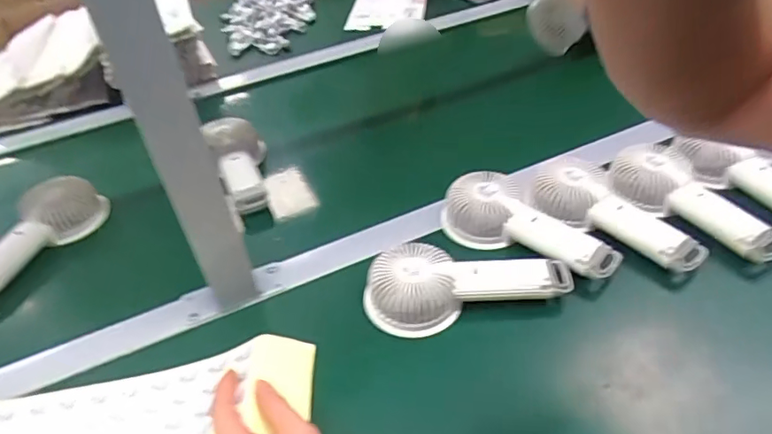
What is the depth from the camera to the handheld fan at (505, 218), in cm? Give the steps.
Edge pixels: (442, 208), (622, 255)
Actual size across the line of sight ≈ 18.7 cm
Size in the image = √((622 − 442)² + (255 − 208)²) = 186 px
Focal length ≈ 540 px
Depth = focal length × actual size / size in the image = 540 × 18.7 / 186 = 54.3 cm
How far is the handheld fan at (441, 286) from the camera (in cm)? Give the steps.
Edge pixels: (369, 320), (560, 261)
Actual size across the line of sight ≈ 17.9 cm
Size in the image = √((560 − 369)² + (320 − 261)²) = 200 px
Depth = focal length × actual size / size in the image = 540 × 17.9 / 200 = 48.3 cm
